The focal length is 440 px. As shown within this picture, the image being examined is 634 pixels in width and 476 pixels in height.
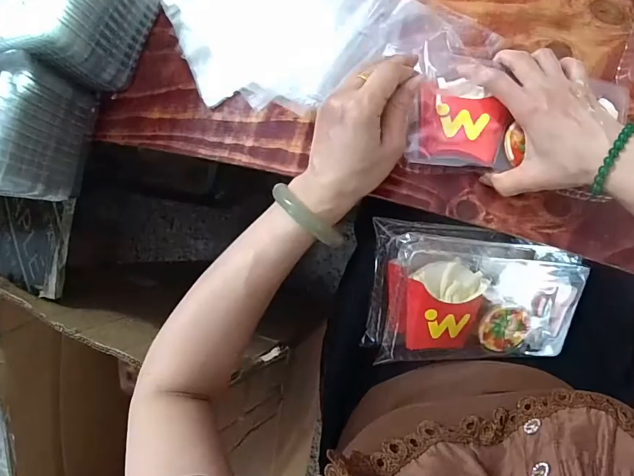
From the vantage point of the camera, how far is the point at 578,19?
35.4 centimetres

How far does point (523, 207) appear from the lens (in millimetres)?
361

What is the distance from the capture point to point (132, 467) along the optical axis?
264 mm

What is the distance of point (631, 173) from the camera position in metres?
0.253

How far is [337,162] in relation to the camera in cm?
31.3

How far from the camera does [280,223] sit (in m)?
0.325

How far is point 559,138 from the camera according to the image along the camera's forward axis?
11.29 inches

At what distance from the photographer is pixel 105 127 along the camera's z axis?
1.555ft
